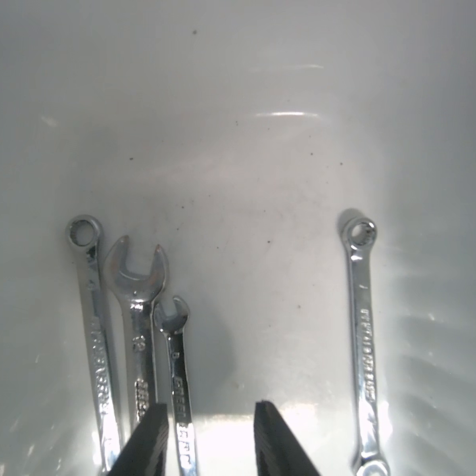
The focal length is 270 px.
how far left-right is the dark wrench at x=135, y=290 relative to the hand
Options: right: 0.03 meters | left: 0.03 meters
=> left: 0.03 meters
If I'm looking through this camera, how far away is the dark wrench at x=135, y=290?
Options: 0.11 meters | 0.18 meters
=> 0.11 meters
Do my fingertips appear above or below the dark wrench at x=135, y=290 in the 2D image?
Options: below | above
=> below
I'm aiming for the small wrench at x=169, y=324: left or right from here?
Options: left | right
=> left
